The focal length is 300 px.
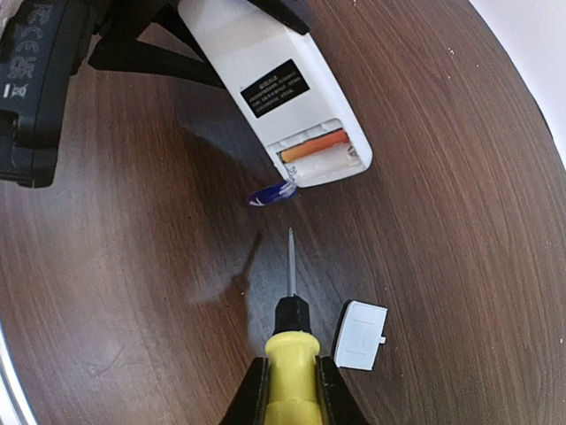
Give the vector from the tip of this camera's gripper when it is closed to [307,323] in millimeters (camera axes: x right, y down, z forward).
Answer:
(6, -14, 11)

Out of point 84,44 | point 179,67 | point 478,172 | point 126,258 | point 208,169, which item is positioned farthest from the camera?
point 478,172

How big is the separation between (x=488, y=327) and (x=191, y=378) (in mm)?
267

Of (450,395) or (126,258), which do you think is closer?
(126,258)

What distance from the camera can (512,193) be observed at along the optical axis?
280 millimetres

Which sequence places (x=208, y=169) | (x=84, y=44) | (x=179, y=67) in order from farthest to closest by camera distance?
(x=208, y=169) > (x=179, y=67) > (x=84, y=44)

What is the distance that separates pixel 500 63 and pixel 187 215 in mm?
488

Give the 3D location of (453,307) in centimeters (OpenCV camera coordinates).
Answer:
(14.6, 8.5, 22.7)

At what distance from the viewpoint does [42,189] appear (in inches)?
6.85

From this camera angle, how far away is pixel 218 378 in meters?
0.18

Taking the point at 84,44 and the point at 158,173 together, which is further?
the point at 158,173

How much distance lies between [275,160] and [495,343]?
27.7 cm

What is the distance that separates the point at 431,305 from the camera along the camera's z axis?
0.22 m

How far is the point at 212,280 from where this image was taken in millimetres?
191

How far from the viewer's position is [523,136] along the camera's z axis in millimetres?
315

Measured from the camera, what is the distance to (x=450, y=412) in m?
0.20

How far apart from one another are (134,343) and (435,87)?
1.200 ft

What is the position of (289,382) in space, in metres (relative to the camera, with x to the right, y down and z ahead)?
(0.001, 0.048, 0.074)

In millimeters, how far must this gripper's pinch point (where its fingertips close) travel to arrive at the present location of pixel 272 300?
106

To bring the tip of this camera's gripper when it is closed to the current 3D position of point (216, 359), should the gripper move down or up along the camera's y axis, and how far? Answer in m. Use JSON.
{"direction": "down", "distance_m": 0.044}

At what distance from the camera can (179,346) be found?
17.6cm

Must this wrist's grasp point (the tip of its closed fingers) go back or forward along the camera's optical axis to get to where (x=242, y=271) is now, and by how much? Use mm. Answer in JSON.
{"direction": "forward", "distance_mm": 105}

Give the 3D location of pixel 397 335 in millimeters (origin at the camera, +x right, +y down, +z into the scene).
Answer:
(86, 97, 211)

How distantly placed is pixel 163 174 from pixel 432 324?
24.3 cm

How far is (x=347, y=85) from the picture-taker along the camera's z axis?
254 mm

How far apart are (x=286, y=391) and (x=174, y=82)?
23.0 centimetres

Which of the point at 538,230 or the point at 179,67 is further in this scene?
the point at 538,230
